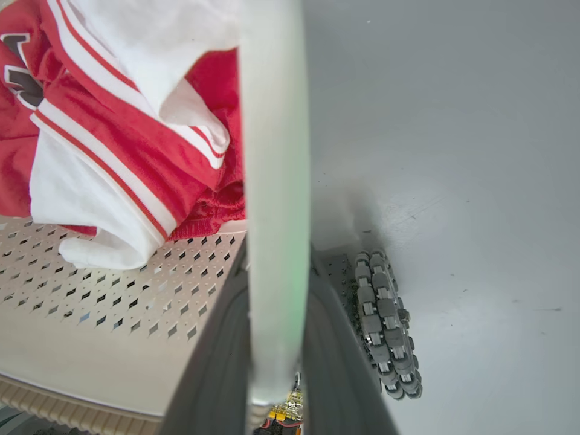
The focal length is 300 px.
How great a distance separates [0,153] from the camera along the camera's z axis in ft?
0.610

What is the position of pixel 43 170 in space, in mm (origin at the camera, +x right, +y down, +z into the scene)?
(-156, -30, 176)

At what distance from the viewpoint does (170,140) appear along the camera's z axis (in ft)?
0.570

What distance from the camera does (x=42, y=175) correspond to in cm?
17.6

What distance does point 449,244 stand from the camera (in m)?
0.440

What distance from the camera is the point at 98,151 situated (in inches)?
6.58

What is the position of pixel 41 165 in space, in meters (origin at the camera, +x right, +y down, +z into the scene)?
(-0.156, -0.033, 0.175)

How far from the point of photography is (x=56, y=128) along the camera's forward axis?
163mm

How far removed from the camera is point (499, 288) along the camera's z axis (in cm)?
46.2

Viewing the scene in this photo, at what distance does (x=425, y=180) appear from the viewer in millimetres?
383

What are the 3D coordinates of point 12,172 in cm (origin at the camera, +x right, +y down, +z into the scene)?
(-19.6, -3.2, 19.4)

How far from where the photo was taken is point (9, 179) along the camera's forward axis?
0.630ft
